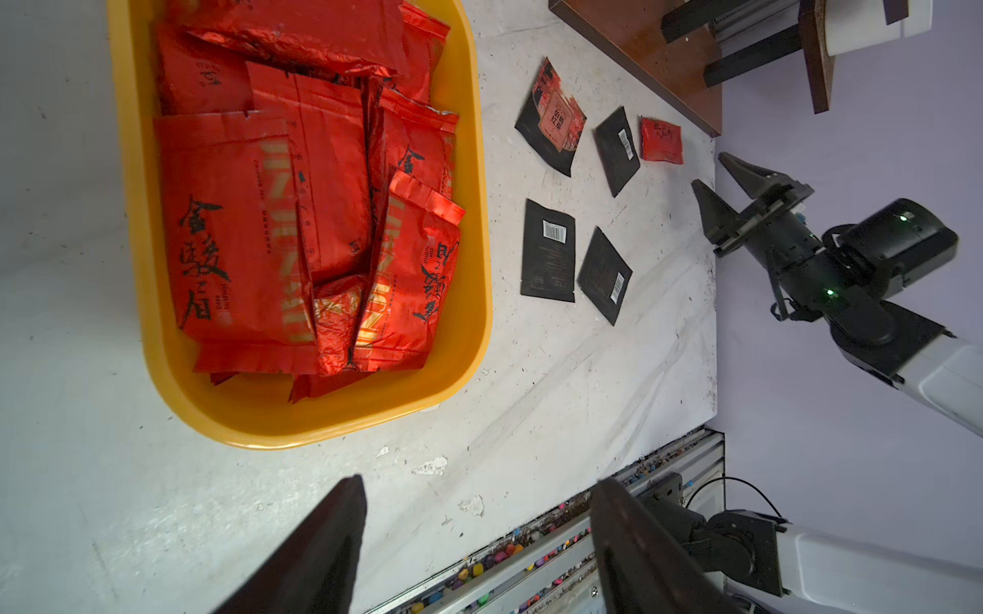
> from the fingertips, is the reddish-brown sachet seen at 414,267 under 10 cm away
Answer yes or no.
no
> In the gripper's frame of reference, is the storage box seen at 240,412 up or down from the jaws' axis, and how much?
down 2.3 cm
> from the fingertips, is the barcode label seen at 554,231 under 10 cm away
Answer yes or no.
no
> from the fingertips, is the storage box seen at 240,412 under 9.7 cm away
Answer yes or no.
no
